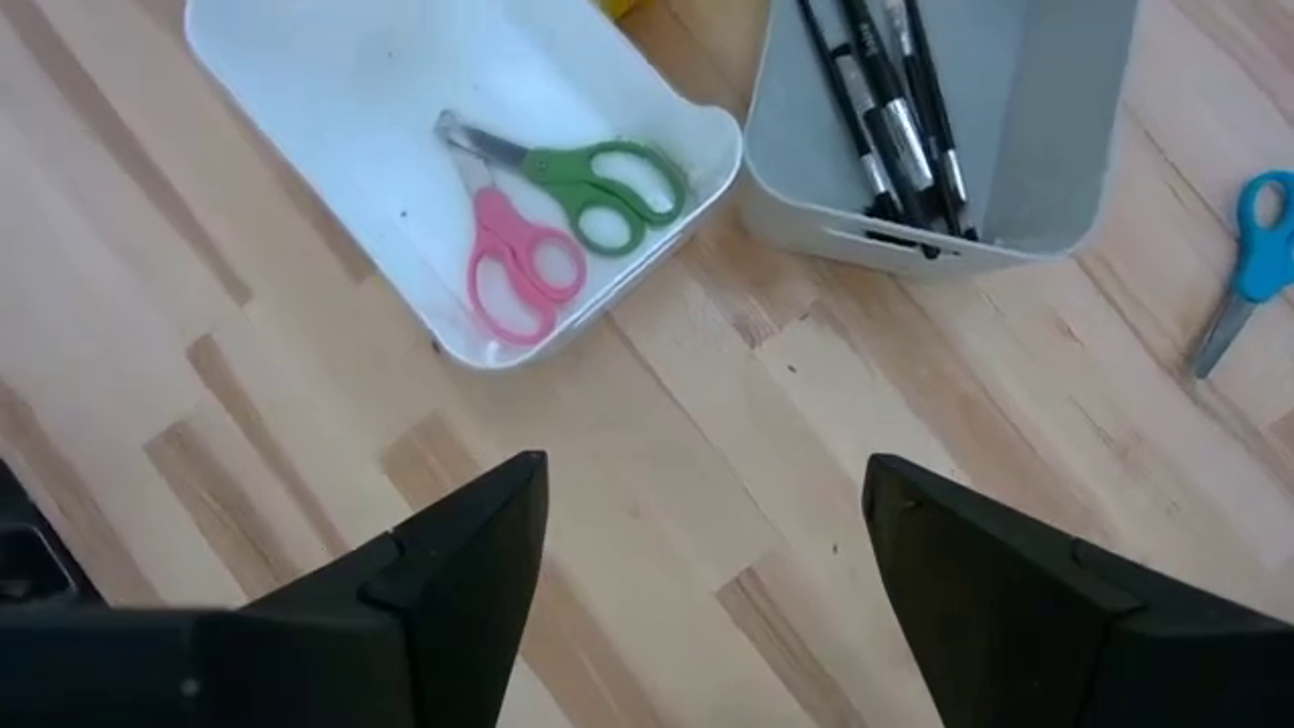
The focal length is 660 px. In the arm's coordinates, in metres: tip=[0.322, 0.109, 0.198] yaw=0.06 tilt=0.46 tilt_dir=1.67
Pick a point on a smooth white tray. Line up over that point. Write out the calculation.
Smooth white tray: at (346, 81)
Spot straight below the gripper: (678, 450)
Gap right in the image: about -0.166 m
Gap up in the image: about 0.182 m
Image right, in the arm's axes = (cos(yaw), sin(yaw)) = (cos(0.06), sin(0.06)) = (0.998, 0.060)
Image up, in the arm's axes = (-sin(yaw), cos(yaw)) = (-0.060, 0.998)
Move = gap right * image right + gap up * image up = -0.166 * (0.998, 0.060) + 0.182 * (-0.060, 0.998) = (-0.177, 0.172) m
New position = tip + move = (0.322, 0.109) + (-0.177, 0.172) = (0.145, 0.281) m
Distance to move = sqrt((-0.177)^2 + 0.172^2) = 0.247 m
Lined up before the move (within 0.02 m)? 0.247 >= 0.02, so no
